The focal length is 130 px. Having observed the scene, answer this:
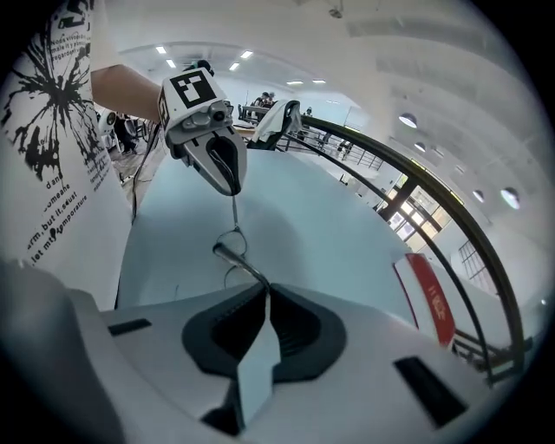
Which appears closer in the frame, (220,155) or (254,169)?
(220,155)

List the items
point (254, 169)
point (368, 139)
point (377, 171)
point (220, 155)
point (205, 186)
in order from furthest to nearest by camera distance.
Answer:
point (377, 171) > point (368, 139) > point (254, 169) > point (205, 186) > point (220, 155)

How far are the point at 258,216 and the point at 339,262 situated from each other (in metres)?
0.211

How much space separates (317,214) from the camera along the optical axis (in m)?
0.371

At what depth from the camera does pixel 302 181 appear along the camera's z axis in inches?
20.15

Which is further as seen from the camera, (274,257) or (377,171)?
(377,171)

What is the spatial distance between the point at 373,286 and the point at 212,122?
44.0cm

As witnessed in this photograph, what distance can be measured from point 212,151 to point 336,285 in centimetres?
32.5

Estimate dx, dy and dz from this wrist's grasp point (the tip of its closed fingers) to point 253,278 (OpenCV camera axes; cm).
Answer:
(-2.3, 4.0, 9.3)

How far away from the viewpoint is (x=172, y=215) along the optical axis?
9.43 inches

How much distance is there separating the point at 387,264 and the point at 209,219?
18.63 inches

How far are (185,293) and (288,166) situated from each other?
24.44 inches

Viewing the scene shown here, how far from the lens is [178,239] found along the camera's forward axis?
0.208 m

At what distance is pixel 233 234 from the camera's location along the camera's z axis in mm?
250

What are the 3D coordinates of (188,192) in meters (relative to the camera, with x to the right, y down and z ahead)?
(-0.217, -0.075, 0.302)

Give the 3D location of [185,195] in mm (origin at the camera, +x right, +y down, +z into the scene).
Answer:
(-219, -64, 289)

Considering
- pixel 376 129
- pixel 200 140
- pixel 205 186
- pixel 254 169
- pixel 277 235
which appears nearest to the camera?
pixel 200 140

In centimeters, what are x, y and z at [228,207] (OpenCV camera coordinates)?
(-10.4, -3.1, 29.9)

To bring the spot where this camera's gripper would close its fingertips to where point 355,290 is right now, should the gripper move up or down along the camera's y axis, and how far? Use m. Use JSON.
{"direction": "down", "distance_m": 0.086}

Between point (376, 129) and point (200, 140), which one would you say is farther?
point (376, 129)

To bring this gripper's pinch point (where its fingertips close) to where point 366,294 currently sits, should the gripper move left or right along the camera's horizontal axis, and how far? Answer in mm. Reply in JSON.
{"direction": "right", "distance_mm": 201}

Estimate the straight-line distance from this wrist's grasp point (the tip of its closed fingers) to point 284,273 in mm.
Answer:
122

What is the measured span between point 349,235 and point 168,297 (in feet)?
1.395

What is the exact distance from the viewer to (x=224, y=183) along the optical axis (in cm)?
18.5

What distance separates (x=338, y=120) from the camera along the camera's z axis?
12.719 feet

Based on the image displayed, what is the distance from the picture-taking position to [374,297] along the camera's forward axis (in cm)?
21.3

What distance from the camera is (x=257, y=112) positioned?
1.466 m
